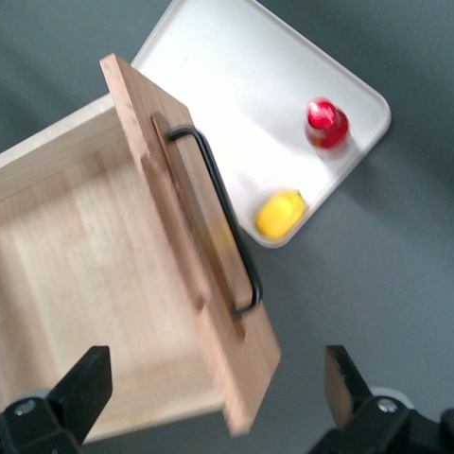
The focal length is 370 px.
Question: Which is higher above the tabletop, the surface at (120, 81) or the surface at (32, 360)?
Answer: surface at (120, 81)

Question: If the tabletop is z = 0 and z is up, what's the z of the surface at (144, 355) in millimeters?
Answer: 214

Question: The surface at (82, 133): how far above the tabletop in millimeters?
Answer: 253

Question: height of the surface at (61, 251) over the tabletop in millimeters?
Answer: 211

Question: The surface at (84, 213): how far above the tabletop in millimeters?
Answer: 210

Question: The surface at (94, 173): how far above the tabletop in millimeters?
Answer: 210

